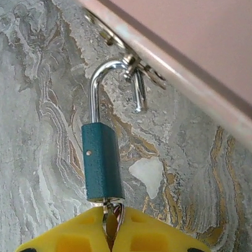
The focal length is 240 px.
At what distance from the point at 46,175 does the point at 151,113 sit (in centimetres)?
8.6

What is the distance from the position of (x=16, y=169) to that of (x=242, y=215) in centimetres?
15.3

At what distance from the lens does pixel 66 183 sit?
15.4 cm

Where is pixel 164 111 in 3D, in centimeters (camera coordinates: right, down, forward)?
(2.0, -0.8, 13.1)

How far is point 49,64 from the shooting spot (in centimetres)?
18.4

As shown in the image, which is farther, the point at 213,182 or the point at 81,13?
the point at 81,13

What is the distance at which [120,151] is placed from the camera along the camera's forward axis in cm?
13.9

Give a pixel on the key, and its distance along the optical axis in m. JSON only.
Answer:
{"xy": [112, 213], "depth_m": 0.084}

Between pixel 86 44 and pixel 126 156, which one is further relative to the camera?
pixel 86 44

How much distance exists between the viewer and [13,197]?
17.6 centimetres

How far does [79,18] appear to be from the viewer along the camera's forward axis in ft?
0.58

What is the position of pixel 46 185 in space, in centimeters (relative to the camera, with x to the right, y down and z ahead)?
(-5.4, 4.1, 16.2)

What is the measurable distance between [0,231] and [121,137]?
0.12 meters

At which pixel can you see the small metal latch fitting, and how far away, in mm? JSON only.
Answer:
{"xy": [137, 83], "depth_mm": 103}

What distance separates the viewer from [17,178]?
17.8cm

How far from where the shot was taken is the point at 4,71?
0.21m

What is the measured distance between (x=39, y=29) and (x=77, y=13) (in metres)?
0.04

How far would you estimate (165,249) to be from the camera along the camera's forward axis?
68 mm

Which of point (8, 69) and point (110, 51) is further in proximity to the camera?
point (8, 69)
